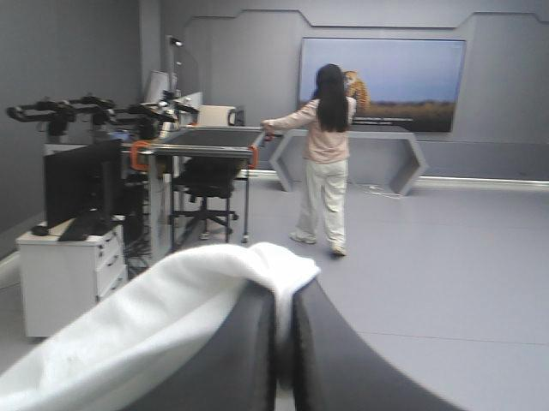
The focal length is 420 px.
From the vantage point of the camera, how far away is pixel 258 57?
505.4 cm

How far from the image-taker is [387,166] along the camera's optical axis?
5.110m

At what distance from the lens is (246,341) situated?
0.080 m

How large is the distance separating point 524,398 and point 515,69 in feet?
12.795

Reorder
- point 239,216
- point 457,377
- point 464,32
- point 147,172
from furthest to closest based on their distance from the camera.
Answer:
1. point 464,32
2. point 239,216
3. point 147,172
4. point 457,377

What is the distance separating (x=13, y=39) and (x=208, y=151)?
5.205 ft

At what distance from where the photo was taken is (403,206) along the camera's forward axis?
4.633 meters

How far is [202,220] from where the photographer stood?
358.0 centimetres

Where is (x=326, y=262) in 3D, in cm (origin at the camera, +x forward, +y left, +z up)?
(320.3, -39.8, -58.1)

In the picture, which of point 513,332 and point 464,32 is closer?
point 513,332

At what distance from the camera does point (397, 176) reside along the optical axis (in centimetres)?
508.4

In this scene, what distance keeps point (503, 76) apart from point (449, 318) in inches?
131.33

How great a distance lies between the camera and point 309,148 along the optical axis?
10.178 feet

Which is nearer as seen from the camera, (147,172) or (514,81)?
(147,172)

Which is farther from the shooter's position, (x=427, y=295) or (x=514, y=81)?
(x=514, y=81)

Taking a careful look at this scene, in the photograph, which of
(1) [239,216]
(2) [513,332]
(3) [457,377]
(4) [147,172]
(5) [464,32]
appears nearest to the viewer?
(3) [457,377]

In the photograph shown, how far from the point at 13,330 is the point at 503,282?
3120mm

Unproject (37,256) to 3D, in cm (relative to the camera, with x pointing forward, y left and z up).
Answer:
(212.0, 117.2, -35.1)

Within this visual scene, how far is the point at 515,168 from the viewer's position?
5023mm

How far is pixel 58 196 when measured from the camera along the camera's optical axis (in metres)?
2.128

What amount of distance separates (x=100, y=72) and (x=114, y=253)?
8.272 feet

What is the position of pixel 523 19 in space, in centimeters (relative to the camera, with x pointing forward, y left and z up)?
(457.9, -267.8, 178.9)

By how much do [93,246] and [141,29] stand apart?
3.789 meters
